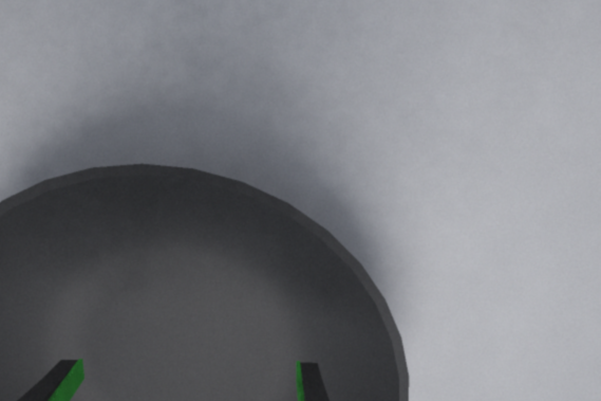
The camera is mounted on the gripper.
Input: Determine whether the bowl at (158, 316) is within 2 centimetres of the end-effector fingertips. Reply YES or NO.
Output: NO
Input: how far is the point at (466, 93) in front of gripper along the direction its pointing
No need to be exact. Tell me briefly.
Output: Around 3 centimetres forward.
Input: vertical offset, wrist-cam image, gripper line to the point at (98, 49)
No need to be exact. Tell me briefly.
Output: 9 centimetres up relative to the gripper axis.
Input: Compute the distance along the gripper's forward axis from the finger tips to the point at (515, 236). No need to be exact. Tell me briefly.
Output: Around 3 centimetres to go.
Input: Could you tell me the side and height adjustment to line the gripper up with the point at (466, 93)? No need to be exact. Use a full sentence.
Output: Move the gripper 9 centimetres to the right and 8 centimetres up.
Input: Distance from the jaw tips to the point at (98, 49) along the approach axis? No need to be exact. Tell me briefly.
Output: Around 3 centimetres forward.
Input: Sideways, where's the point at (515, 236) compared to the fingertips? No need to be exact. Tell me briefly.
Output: Maybe 11 centimetres to the right.
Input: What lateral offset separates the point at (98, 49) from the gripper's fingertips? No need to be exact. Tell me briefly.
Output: 3 centimetres to the left.
